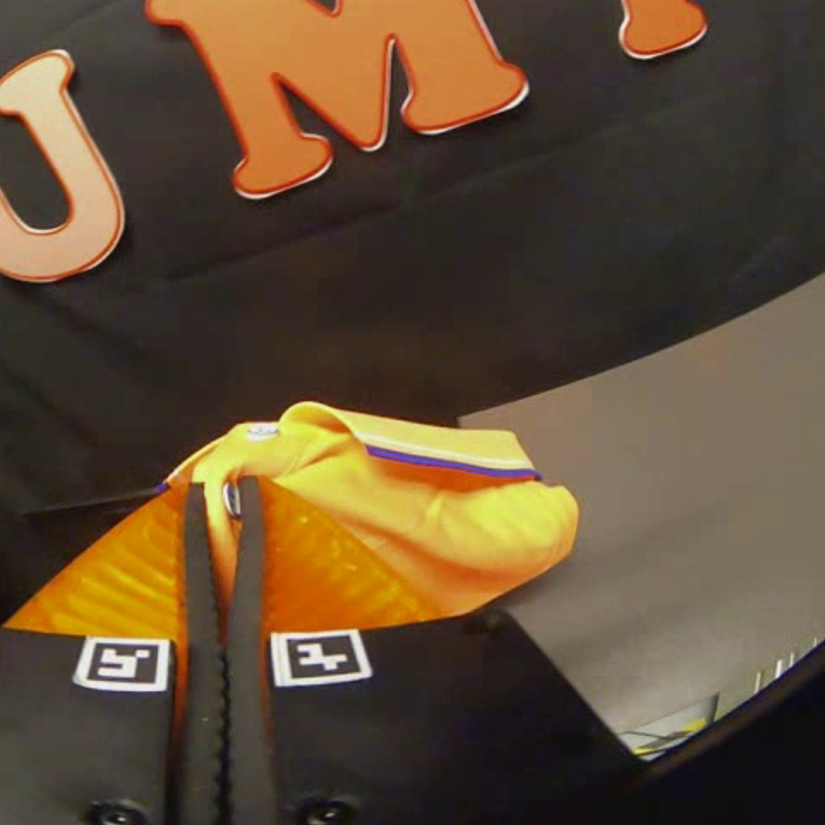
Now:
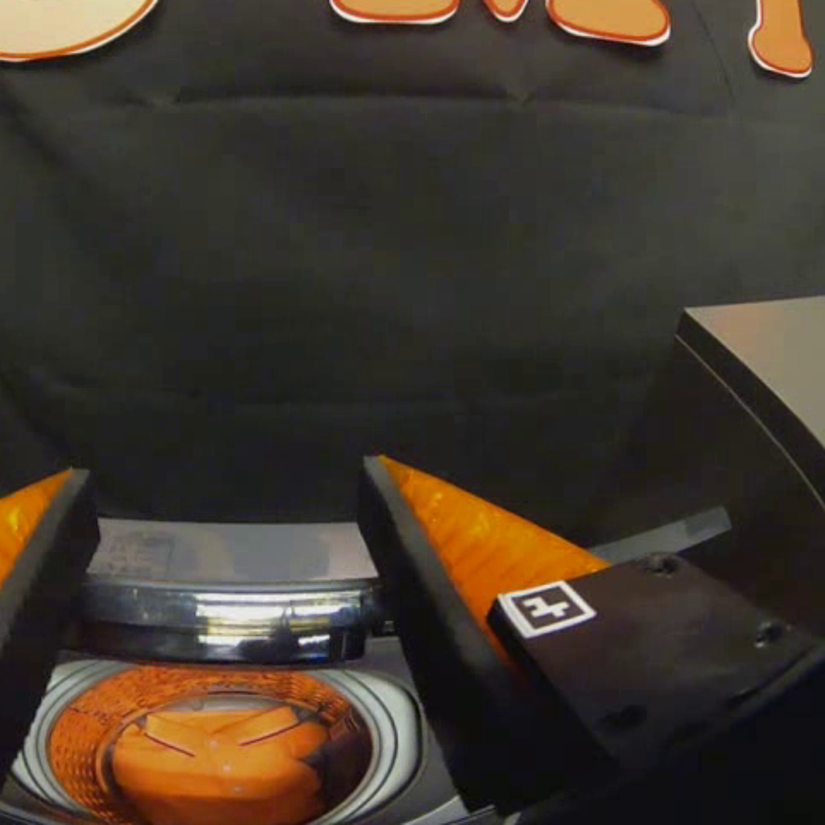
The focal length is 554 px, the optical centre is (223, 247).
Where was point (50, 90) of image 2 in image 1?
[82, 291]
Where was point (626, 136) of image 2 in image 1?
[520, 191]
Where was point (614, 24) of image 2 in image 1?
[472, 106]
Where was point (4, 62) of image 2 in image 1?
[44, 282]
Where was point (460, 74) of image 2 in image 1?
[358, 201]
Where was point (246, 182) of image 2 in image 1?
[240, 320]
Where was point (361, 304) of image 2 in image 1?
[357, 374]
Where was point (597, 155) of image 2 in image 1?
[499, 216]
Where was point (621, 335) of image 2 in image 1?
[585, 335]
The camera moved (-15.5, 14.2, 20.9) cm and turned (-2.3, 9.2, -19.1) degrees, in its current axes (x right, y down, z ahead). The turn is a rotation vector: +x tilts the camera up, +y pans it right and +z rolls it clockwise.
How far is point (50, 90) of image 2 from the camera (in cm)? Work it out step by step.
Same point in image 1: (82, 291)
Lens distortion: too large to triangulate
Estimated depth ≈ 54.2 cm
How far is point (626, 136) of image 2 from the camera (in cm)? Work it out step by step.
Same point in image 1: (520, 191)
Lens distortion: too large to triangulate
Estimated depth ≈ 47.0 cm
